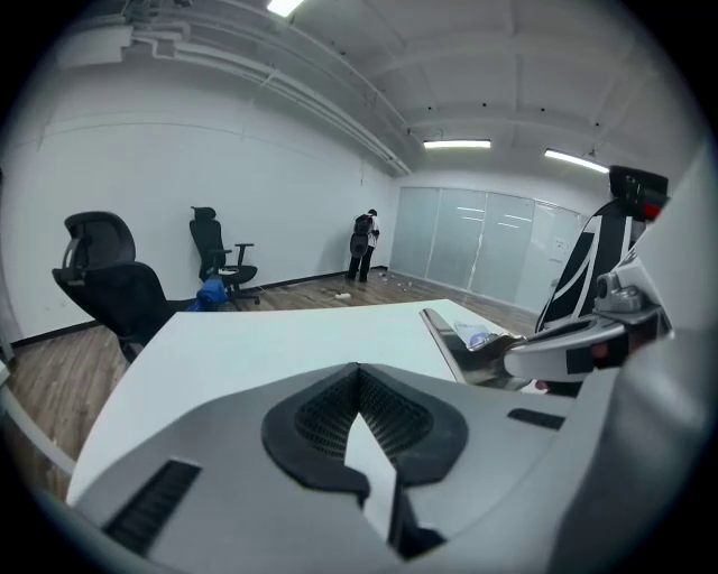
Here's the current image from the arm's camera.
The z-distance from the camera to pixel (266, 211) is 2.09 m.
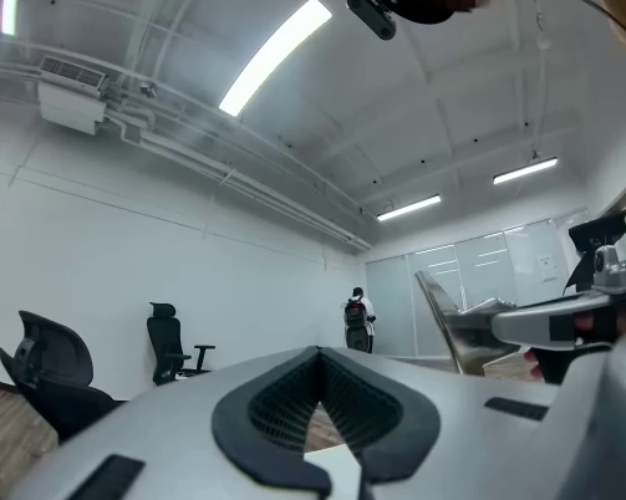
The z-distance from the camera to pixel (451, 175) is 3.39 m.
